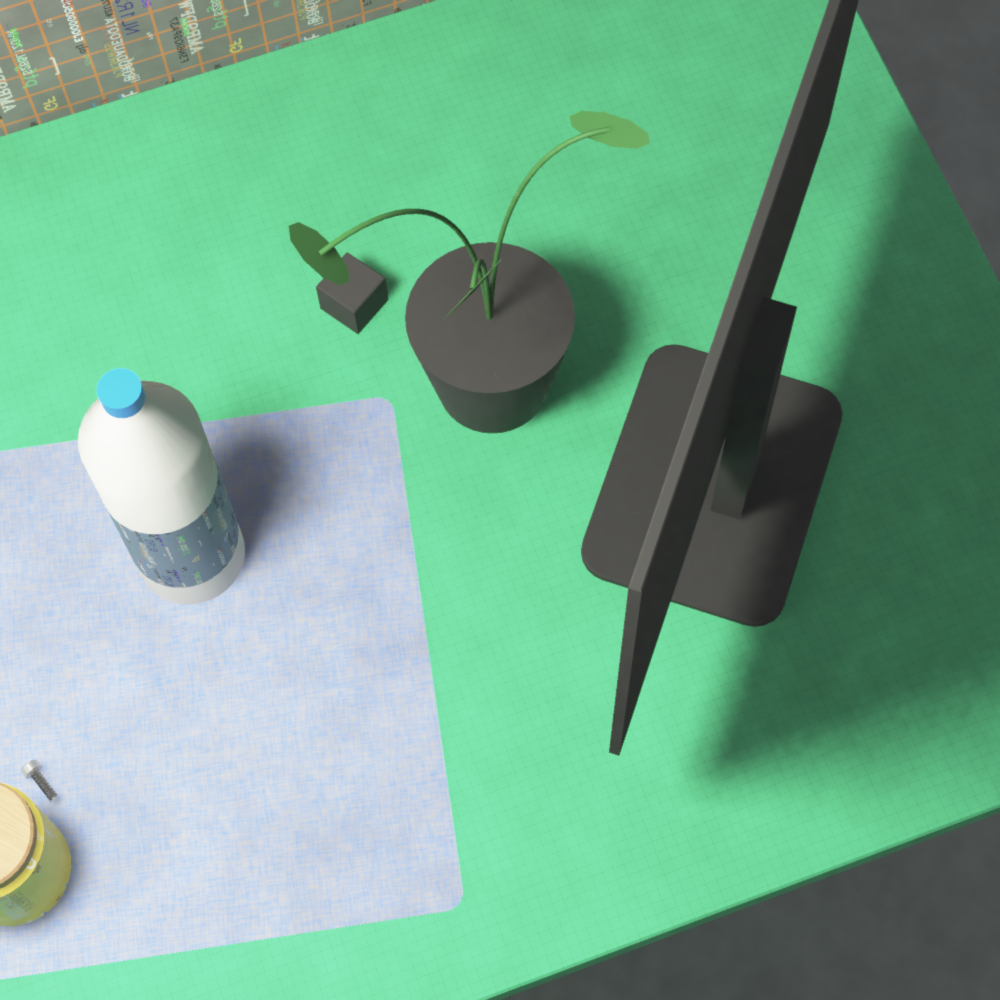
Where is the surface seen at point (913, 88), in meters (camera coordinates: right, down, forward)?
(0.591, -0.588, 2.930)

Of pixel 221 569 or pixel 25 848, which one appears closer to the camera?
pixel 25 848

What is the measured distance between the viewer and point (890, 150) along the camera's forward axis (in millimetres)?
1805

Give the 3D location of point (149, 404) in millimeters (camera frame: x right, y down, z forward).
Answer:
(-240, -65, 1407)

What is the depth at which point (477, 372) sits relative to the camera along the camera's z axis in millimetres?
1596

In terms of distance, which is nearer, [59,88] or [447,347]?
[447,347]

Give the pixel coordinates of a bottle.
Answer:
[162,487]

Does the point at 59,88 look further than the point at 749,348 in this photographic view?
Yes

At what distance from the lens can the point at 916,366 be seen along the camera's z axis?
1.724 m

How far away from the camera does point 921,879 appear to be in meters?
2.497

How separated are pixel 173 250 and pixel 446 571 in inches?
15.08

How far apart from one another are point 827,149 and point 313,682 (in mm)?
655

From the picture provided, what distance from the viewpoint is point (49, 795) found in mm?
1584

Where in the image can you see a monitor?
(735, 409)

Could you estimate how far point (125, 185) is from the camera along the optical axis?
1.805m

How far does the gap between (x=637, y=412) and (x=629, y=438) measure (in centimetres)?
2.5

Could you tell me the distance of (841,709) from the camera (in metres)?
1.611

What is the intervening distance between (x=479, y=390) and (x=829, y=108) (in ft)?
1.140

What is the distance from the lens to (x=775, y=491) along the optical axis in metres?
1.672
